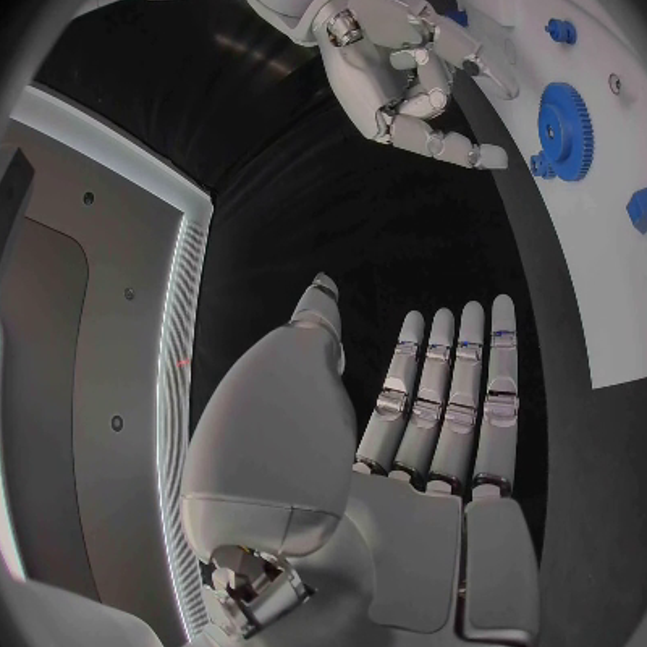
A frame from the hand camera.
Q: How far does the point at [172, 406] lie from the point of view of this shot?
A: Approximately 1.097 meters.
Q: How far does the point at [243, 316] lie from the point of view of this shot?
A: Approximately 0.989 meters.
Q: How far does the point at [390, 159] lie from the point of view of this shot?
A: Approximately 0.704 meters.
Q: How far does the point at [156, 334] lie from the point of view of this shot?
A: Approximately 1.100 meters.
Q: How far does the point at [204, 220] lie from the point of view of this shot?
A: Approximately 1.433 meters.
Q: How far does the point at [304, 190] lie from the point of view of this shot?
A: Approximately 0.926 meters.
